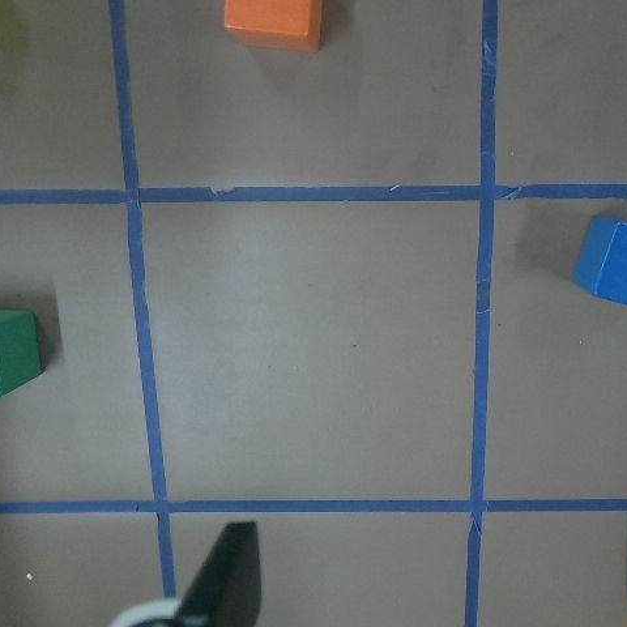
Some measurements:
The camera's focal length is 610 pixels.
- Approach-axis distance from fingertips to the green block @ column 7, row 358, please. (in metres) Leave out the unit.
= 0.249
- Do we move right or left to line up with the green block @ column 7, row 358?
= left
